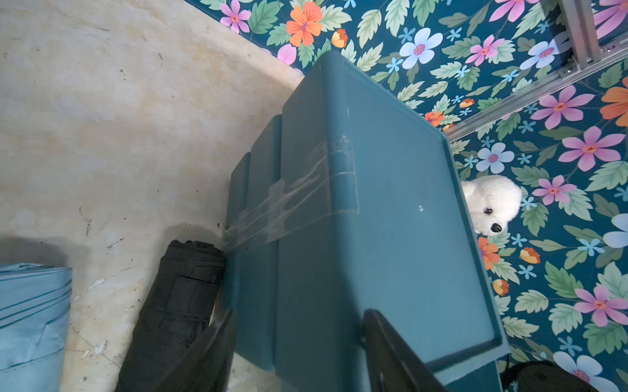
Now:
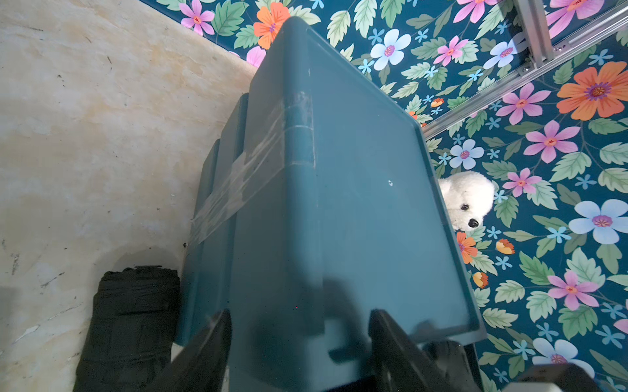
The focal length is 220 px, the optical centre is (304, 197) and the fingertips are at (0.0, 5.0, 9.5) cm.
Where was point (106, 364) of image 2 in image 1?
[163, 314]
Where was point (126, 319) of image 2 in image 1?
[184, 281]
